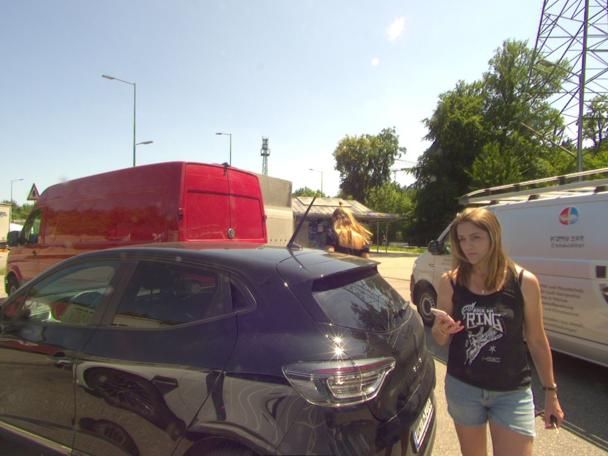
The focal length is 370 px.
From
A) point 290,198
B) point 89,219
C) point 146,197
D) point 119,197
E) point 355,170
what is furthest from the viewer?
point 355,170

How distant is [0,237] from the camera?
27.9 meters

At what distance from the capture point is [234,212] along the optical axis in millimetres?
5605

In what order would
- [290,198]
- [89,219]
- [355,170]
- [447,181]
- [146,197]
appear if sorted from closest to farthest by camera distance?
[146,197] → [89,219] → [290,198] → [447,181] → [355,170]

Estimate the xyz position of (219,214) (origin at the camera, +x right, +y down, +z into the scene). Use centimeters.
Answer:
(-122, -18, 534)

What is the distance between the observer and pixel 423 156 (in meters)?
56.5

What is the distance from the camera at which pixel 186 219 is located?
4.93 metres

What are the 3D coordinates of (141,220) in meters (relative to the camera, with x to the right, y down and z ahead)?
(-2.32, -0.10, 5.27)

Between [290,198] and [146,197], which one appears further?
[290,198]

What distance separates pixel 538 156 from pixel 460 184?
10.5 metres

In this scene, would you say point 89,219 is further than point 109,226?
Yes

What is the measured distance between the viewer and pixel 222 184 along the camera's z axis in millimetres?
5451

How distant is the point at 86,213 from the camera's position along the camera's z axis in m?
6.21

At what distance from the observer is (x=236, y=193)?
5683 millimetres

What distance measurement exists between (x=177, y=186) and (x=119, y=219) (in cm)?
133

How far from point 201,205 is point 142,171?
113 centimetres

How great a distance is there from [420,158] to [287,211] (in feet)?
171

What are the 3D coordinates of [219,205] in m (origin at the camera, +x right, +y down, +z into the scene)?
(-1.23, -0.31, 5.38)

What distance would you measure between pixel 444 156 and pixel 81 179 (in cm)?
5058

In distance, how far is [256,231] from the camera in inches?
237

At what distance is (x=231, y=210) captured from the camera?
5561mm

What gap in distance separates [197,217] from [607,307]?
460 centimetres

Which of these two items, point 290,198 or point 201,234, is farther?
point 290,198
